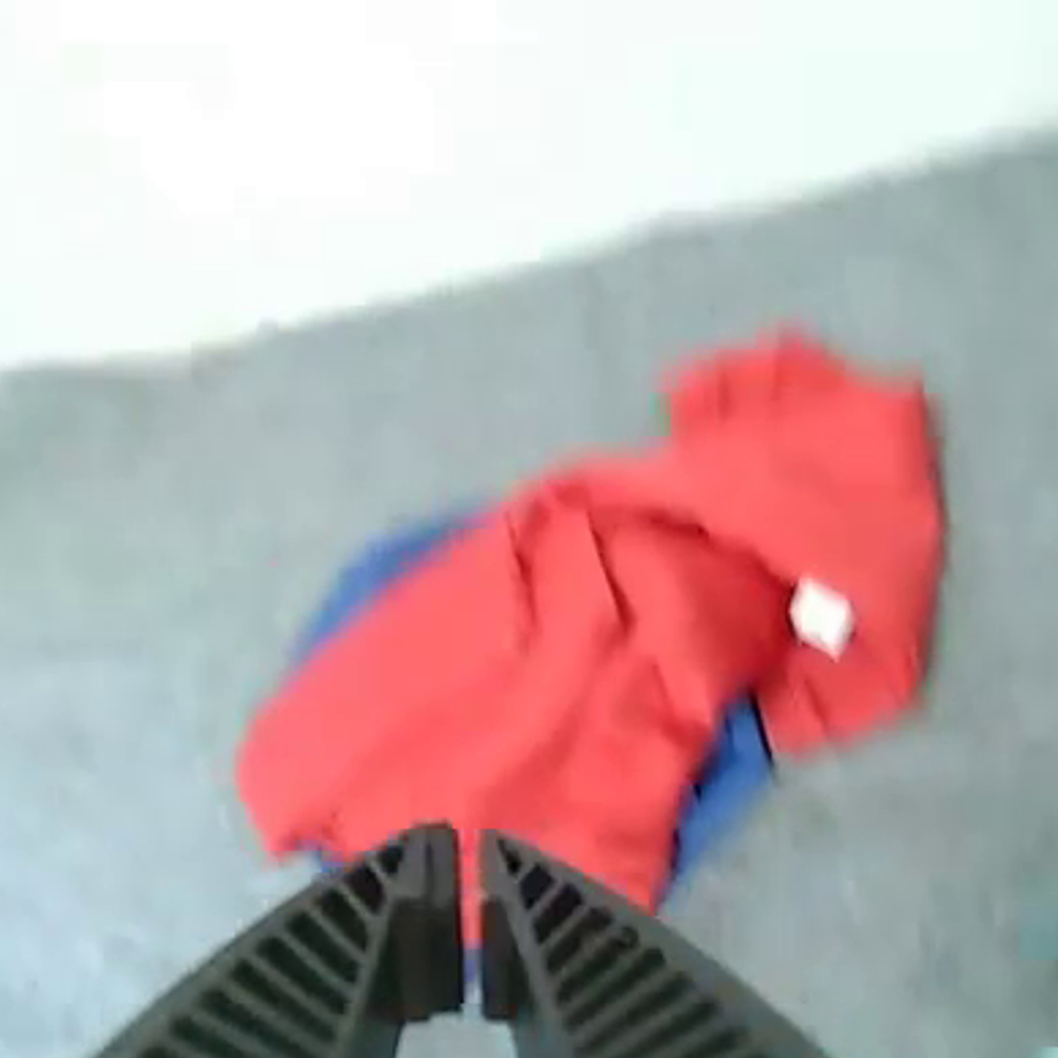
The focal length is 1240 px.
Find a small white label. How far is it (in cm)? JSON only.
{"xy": [822, 614], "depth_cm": 33.9}
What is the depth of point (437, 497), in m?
0.418
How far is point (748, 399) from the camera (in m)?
0.384
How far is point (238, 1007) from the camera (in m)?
0.101
